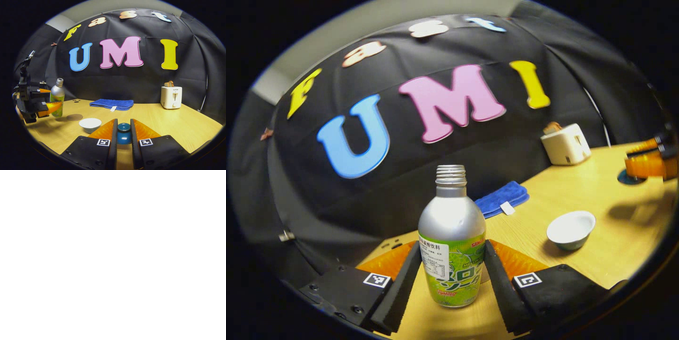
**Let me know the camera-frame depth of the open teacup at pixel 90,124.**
215 millimetres

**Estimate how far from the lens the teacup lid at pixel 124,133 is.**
95 millimetres

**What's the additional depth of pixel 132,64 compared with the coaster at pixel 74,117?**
225 millimetres

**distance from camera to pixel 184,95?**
419 millimetres

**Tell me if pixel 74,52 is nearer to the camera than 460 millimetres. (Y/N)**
N

